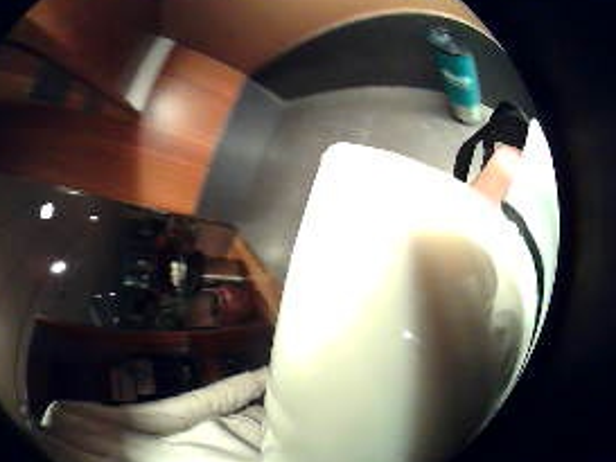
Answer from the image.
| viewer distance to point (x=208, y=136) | 19.7 inches |
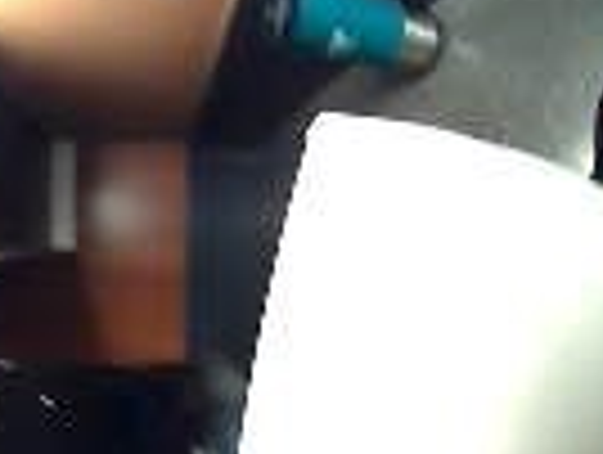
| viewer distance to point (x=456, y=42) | 12.2 inches |
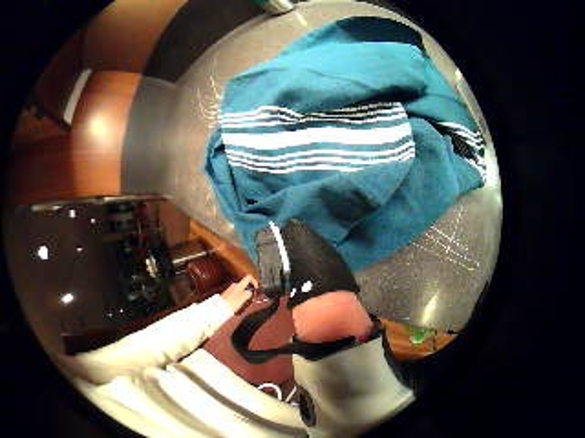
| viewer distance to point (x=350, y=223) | 4.6 inches |
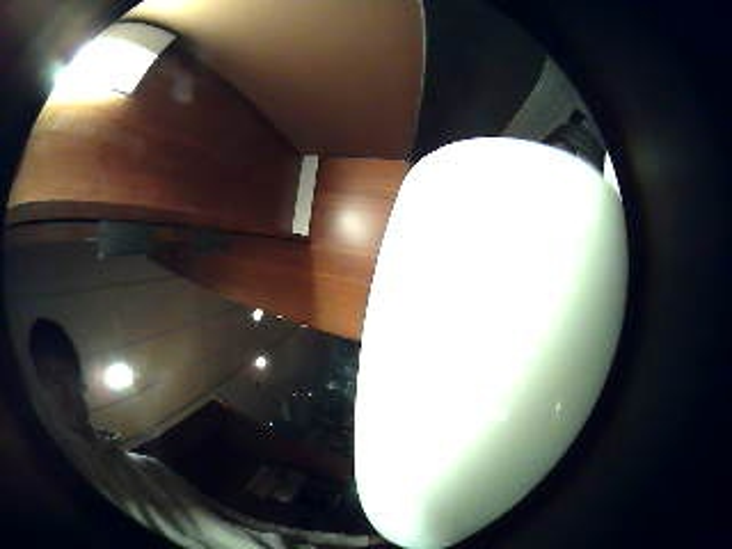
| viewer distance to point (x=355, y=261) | 21.1 inches |
